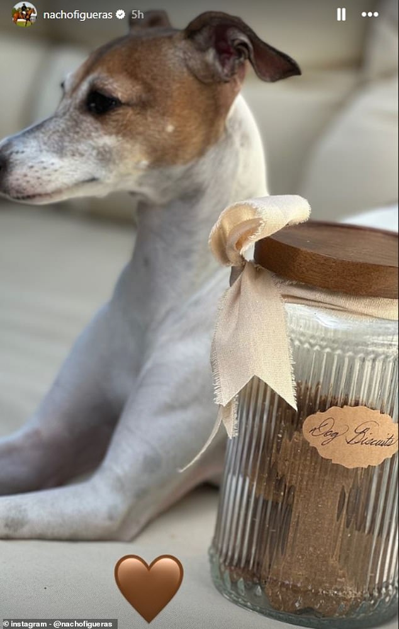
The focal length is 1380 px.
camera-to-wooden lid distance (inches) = 34.9
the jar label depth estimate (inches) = 35.8
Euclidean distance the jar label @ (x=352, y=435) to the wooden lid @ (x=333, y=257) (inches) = 4.7
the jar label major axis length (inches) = 2.5
